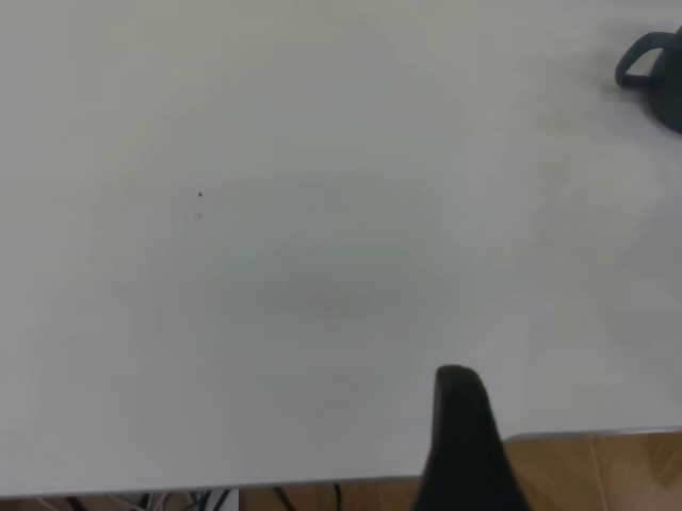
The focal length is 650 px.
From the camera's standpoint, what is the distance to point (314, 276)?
517 millimetres

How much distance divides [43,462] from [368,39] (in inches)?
17.68

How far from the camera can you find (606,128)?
0.57m

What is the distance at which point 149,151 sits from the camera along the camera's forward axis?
566 mm

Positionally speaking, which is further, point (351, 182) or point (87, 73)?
point (87, 73)

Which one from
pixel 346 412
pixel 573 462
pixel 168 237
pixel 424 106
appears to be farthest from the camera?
pixel 573 462

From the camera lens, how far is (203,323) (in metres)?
0.50

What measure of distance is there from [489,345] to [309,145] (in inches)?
9.05

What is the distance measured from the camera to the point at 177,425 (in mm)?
470

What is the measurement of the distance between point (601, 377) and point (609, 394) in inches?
0.51

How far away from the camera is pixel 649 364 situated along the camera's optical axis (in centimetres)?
48.7

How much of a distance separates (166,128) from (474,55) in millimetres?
288

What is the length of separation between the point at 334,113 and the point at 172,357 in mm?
254

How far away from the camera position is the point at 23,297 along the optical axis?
511mm

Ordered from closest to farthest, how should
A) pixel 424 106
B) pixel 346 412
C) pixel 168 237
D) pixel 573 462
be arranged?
pixel 346 412, pixel 168 237, pixel 424 106, pixel 573 462

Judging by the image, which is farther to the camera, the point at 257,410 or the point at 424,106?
the point at 424,106

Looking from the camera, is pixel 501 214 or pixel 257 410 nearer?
pixel 257 410

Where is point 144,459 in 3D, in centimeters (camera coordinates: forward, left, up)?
(46.0, 14.3, -13.8)

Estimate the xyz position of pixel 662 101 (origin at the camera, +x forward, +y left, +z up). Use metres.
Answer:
(0.561, -0.267, 0.138)

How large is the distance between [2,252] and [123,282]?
103 millimetres

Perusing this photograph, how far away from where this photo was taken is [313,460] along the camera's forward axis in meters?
0.46

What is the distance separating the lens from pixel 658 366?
486 mm

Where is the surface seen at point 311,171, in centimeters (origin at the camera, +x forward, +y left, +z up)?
(55.8, 3.1, 7.8)
